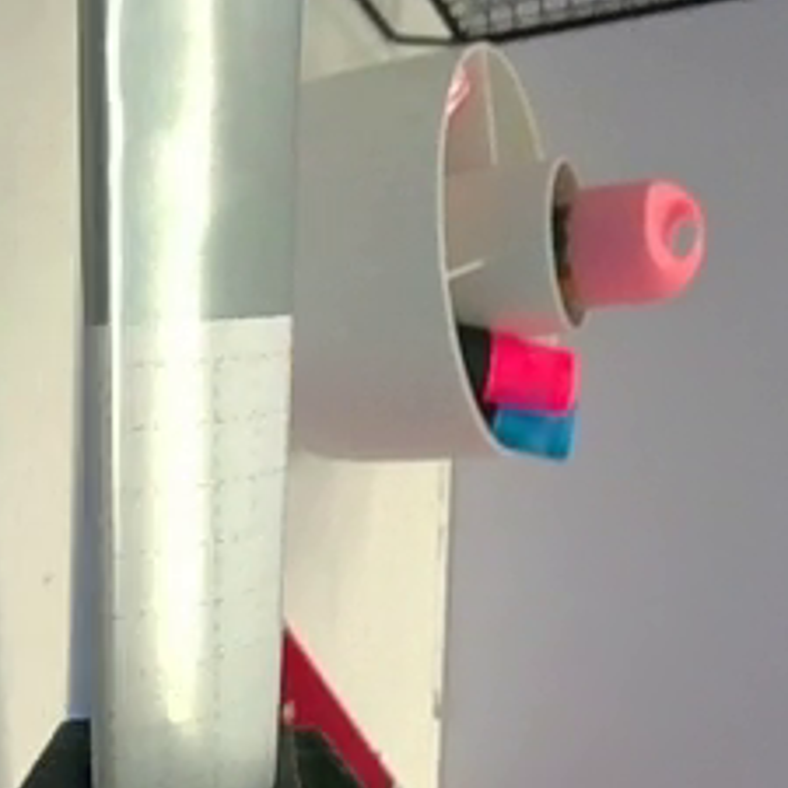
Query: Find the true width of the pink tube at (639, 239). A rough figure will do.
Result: 5cm
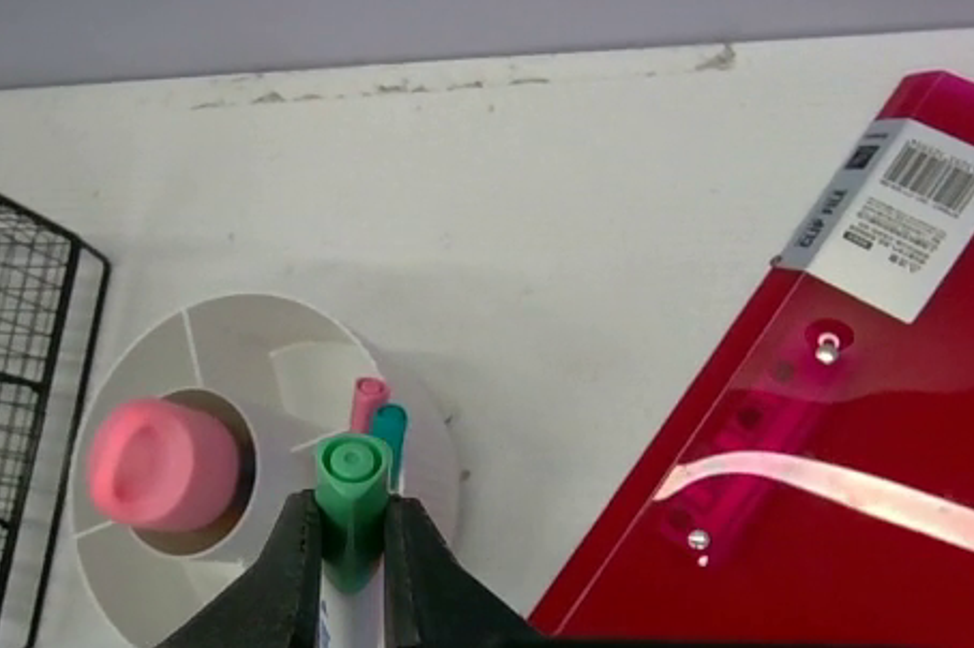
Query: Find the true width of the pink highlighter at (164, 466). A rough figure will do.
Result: 5cm
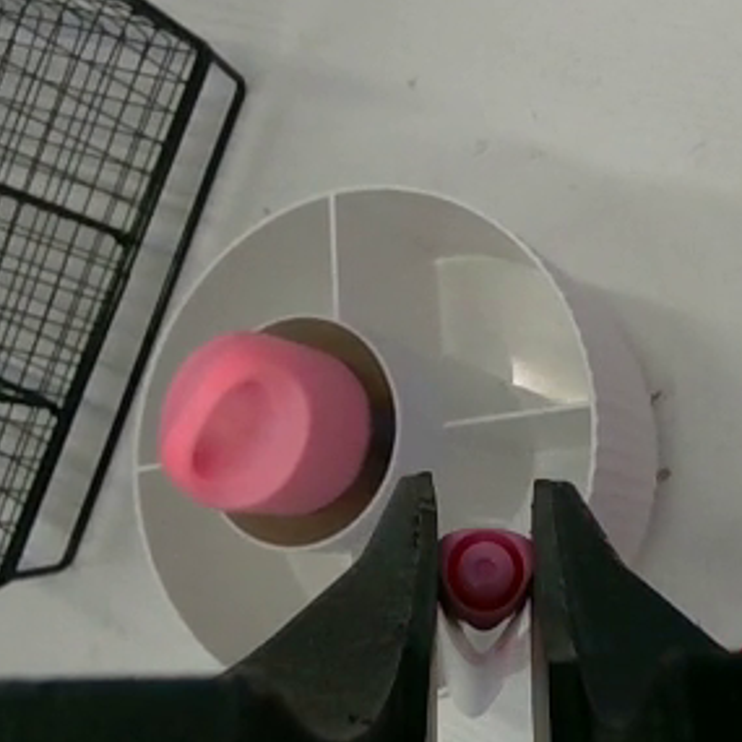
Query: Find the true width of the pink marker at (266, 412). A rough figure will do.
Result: 5cm
